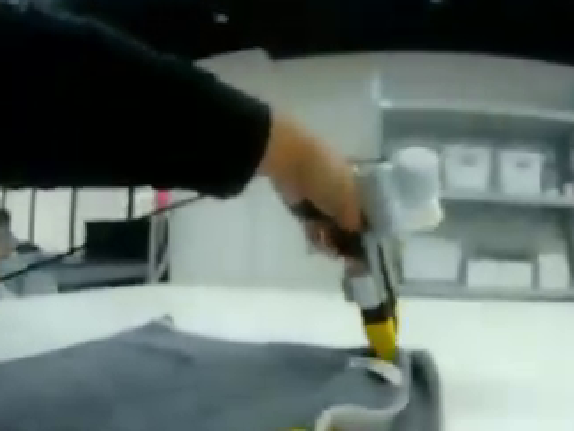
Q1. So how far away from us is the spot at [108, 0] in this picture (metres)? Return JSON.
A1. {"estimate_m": 2.461}

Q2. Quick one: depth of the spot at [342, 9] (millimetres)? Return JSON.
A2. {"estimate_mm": 2615}

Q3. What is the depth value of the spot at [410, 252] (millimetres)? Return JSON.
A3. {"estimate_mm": 2288}

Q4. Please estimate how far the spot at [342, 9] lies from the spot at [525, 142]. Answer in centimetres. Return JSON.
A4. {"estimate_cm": 173.2}

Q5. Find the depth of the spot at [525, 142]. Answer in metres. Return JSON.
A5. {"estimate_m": 2.440}

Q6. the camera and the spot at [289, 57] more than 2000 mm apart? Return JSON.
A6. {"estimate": true}

